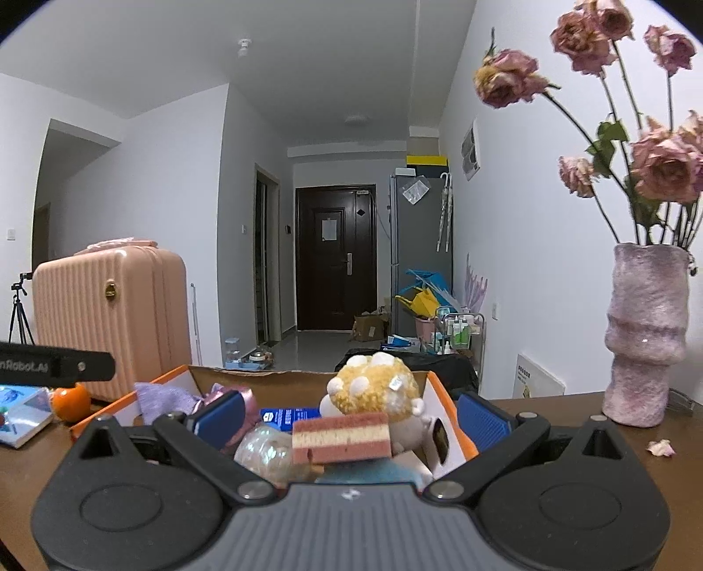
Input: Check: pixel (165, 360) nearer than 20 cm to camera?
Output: no
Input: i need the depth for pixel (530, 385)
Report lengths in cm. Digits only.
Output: 111.1
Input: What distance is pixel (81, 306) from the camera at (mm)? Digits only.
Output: 359
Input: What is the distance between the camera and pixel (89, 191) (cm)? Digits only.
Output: 256.0
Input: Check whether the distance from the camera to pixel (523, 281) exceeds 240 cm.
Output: no
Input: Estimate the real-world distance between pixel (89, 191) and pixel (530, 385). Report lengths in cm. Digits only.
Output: 425.3
